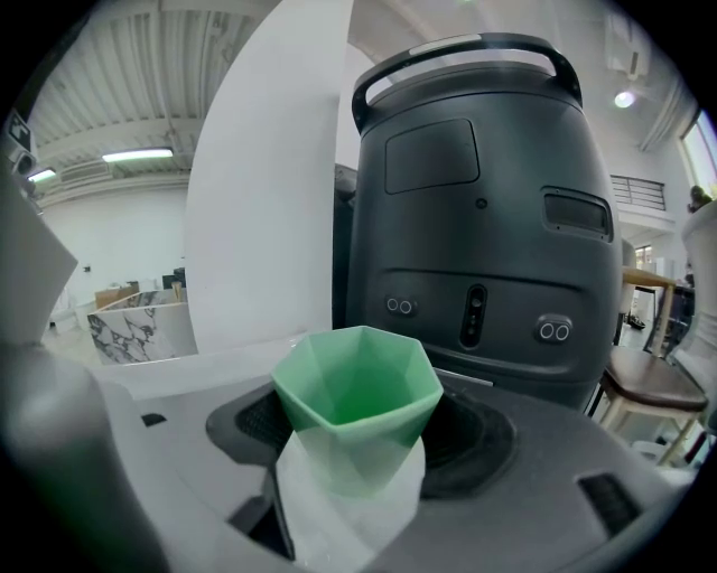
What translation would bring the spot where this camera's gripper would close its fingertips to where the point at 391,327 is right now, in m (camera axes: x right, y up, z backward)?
(0.065, -0.014, -0.182)

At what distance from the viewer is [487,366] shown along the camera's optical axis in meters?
0.193

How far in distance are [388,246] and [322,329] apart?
20.1 centimetres

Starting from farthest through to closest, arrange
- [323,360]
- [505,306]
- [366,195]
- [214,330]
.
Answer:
[366,195] > [214,330] > [505,306] > [323,360]

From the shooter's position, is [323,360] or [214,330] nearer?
[323,360]

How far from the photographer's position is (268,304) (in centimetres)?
25.2

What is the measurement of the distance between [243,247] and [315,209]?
13.7 cm

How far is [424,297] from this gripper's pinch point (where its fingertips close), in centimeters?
18.3

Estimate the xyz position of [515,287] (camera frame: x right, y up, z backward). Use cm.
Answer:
(20.1, 0.3, -17.0)

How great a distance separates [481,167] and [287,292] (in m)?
0.350

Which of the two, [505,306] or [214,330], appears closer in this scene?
[505,306]

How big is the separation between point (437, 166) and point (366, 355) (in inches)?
10.97

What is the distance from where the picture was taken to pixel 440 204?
0.217 m

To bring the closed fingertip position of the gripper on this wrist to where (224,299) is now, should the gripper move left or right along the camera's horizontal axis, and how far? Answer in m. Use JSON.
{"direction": "left", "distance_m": 0.186}

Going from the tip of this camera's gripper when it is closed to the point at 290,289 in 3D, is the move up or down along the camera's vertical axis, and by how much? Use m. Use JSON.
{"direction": "up", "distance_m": 0.053}

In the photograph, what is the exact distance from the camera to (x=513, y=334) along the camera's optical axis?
0.174 meters

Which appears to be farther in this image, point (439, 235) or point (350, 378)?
point (439, 235)

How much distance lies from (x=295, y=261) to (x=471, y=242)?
268mm

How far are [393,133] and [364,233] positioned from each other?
20.4cm

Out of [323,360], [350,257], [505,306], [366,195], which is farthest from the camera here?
[350,257]

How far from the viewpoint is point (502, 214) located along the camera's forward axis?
17.0 centimetres

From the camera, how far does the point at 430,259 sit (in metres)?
0.237

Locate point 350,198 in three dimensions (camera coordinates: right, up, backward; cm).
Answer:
(-3.4, 37.3, -64.4)

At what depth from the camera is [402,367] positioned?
8.5 cm

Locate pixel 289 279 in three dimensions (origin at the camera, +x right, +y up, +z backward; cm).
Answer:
(-11.5, 1.7, -27.0)

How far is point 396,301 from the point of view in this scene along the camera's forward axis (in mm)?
280

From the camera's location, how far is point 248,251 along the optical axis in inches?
8.70
